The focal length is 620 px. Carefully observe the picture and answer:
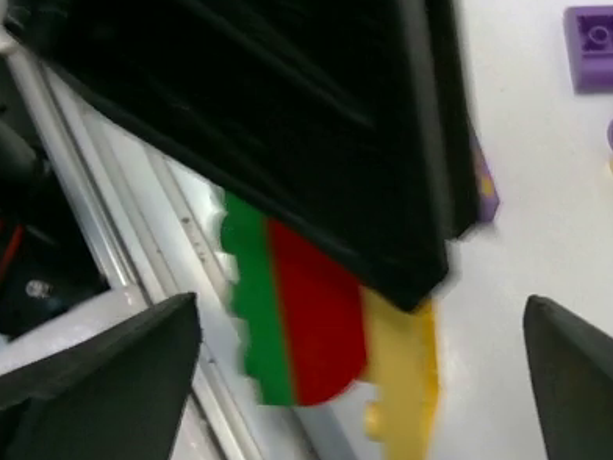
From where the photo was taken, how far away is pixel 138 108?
0.107m

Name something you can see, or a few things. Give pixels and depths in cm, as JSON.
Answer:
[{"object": "purple brick", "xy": [591, 47], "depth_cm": 38.6}]

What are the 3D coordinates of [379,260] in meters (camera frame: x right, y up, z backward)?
(0.013, -0.006, -0.110)

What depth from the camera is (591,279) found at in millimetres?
353

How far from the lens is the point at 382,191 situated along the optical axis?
0.106 metres

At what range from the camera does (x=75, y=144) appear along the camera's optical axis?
1.455 feet

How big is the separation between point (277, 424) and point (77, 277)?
0.506 ft

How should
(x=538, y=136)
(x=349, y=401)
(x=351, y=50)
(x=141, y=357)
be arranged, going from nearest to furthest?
1. (x=351, y=50)
2. (x=141, y=357)
3. (x=349, y=401)
4. (x=538, y=136)

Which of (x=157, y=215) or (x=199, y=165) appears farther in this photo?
(x=157, y=215)

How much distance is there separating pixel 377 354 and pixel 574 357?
0.038 meters

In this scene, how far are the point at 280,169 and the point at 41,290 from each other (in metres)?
0.331

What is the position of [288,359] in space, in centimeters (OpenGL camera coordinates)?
(-0.4, -2.7, -13.2)

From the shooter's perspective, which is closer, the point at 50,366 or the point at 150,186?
the point at 50,366

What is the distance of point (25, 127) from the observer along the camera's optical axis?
1.451ft

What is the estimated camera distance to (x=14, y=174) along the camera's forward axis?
0.395m

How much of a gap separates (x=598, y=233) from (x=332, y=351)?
0.293 metres

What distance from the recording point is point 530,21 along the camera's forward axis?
41.9 centimetres

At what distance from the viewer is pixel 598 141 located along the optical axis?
1.254 feet
